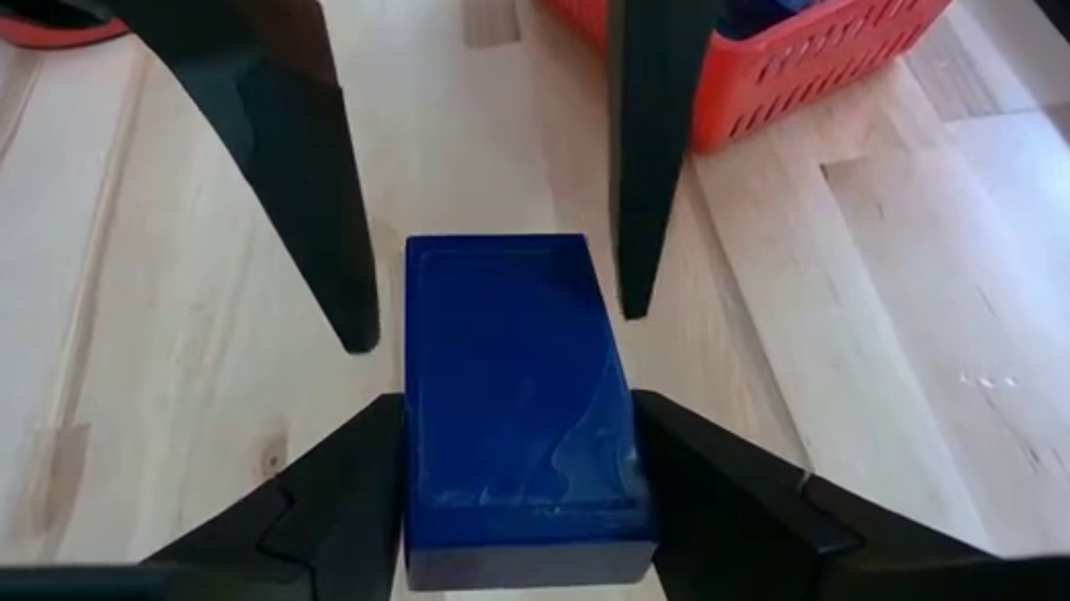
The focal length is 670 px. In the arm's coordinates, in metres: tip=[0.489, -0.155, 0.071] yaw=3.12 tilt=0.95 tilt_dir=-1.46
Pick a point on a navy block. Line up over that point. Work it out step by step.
Navy block: at (519, 403)
Going straight down, the gripper lands at: (531, 428)
Error right in the image ~ -0.001 m
Error up in the image ~ -0.001 m
Image right, in the arm's axes = (cos(yaw), sin(yaw)) = (cos(3.12), sin(3.12)) = (-1.000, 0.022)
Image up, in the arm's axes = (-sin(yaw), cos(yaw)) = (-0.022, -1.000)
Move = error right * image right + error up * image up = -0.001 * (-1.000, 0.022) + (-0.001) * (-0.022, -1.000) = (0.001, 0.001) m
Goal = tip + move = (0.489, -0.155) + (0.001, 0.001) = (0.490, -0.154) m
Length of the move = sqrt(0.001**2 + 0.001**2) = 0.001 m
Lined up already (within 0.02 m)? 0.001 < 0.02, so yes
